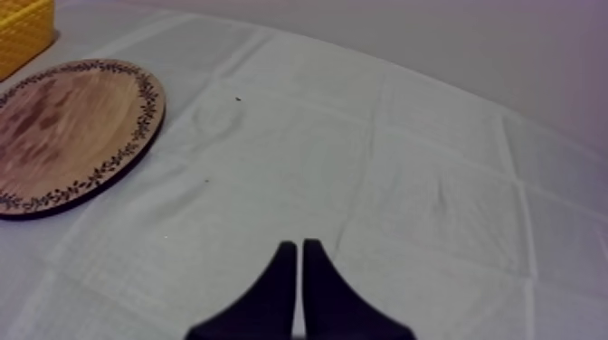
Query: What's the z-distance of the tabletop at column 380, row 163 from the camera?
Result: 39.6 centimeters
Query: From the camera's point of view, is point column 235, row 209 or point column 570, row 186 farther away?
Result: Point column 570, row 186
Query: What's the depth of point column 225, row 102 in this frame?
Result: 41.4 centimeters
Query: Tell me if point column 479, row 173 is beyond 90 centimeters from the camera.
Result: No
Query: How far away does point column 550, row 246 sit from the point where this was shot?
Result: 36.2 centimeters
